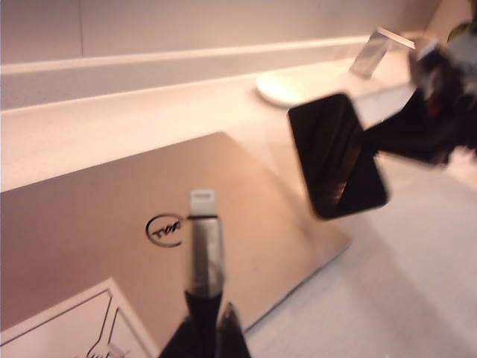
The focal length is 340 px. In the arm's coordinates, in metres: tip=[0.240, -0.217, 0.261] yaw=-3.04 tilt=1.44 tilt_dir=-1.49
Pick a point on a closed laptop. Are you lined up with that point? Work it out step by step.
Closed laptop: pixel (98, 254)
Spot straight below the gripper: (211, 315)
Error right in the image ≈ -0.087 m
Error up in the image ≈ 0.134 m
Image right, in the arm's axes = (cos(yaw), sin(yaw)) = (cos(-3.04), sin(-3.04)) = (-0.995, -0.101)
Image up, in the arm's axes = (-sin(yaw), cos(yaw)) = (0.101, -0.995)
Move = error right × image right + error up × image up = -0.087 × (-0.995, -0.101) + 0.134 × (0.101, -0.995) = (0.100, -0.125) m
New position = tip + move = (0.240, -0.217) + (0.100, -0.125) = (0.340, -0.342) m
Distance to move = √(0.100² + (-0.125)²) = 0.160 m
Lined up (within 0.02 m)? 0.160 ≥ 0.02, so no
